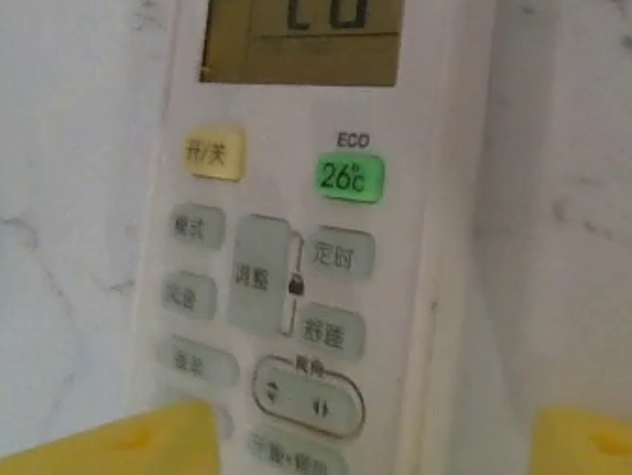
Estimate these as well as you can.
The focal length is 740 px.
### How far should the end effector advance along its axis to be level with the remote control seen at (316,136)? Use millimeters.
Estimated 25 mm.

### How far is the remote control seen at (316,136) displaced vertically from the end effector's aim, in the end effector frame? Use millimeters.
31 mm up in the tool frame.

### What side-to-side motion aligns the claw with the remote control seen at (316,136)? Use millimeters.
From here, 9 mm left.

